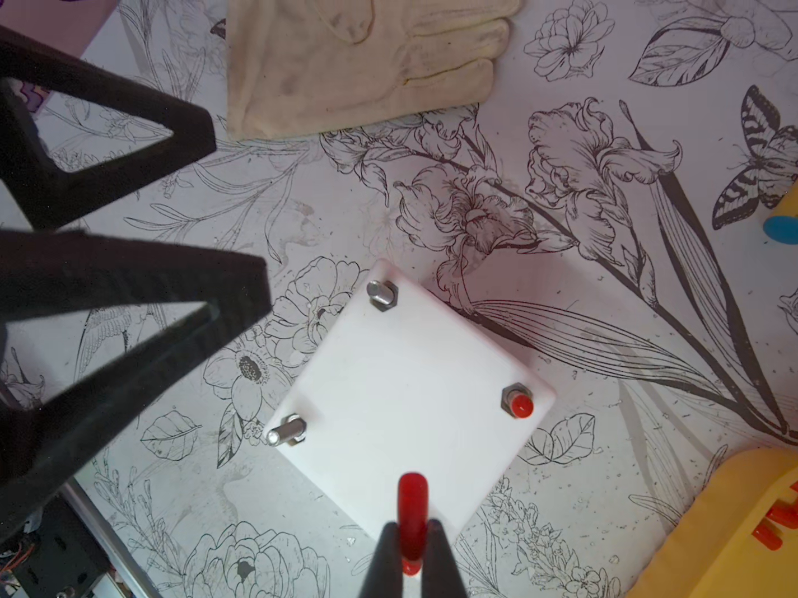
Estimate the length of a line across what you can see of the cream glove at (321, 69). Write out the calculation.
Physical size ~ 22.1 cm
Edge pixels: (228, 69), (493, 69)
Size in pixels = 493 - 228 = 265 px
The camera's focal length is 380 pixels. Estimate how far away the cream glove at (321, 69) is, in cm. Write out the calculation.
Depth = focal length * physical size / size in pixels = 380 * 22.1 / 265 = 31.7 cm
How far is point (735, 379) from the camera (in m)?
0.260
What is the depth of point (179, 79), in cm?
34.2
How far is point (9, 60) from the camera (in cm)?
11.4
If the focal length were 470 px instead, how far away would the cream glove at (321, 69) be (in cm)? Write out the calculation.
Depth = focal length * physical size / size in pixels = 470 * 22.1 / 265 = 39.2 cm
